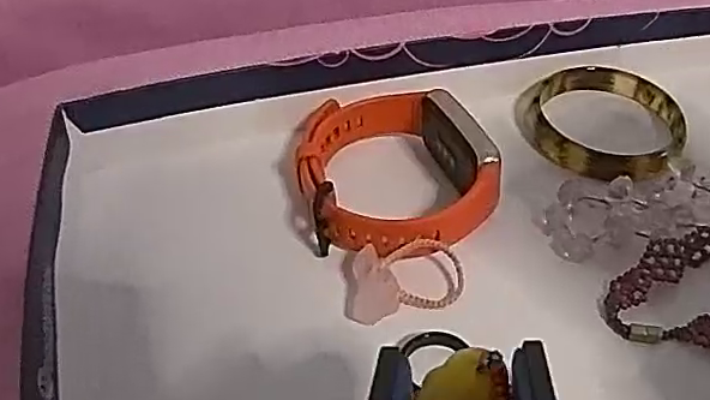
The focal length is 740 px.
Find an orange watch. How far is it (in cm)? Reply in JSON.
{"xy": [458, 145], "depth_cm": 23.9}
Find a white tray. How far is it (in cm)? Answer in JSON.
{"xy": [192, 335], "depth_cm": 19.8}
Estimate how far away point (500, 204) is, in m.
0.25
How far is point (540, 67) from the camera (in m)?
0.29
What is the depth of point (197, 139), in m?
0.25
